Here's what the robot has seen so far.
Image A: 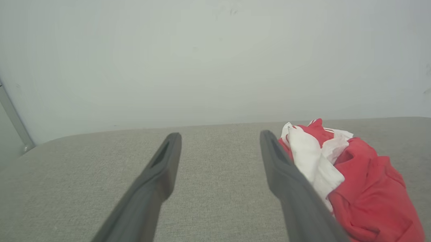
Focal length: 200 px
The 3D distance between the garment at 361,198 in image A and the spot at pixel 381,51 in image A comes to 61 centimeters.
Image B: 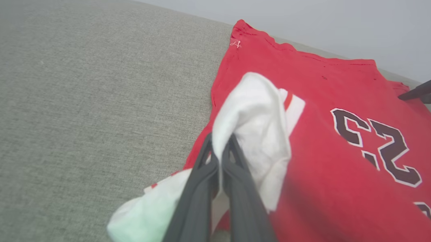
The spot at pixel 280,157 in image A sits 8 centimeters from the camera.
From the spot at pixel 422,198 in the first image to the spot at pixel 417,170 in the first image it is 8 centimeters.
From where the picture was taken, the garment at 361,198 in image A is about 21 centimeters away.
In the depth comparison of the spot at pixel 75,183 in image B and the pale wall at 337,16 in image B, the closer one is the spot at pixel 75,183 in image B.
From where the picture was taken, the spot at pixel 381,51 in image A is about 58 centimeters away.
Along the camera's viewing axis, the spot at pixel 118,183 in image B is 13 centimeters out.
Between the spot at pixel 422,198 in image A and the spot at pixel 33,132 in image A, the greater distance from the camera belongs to the spot at pixel 33,132 in image A.
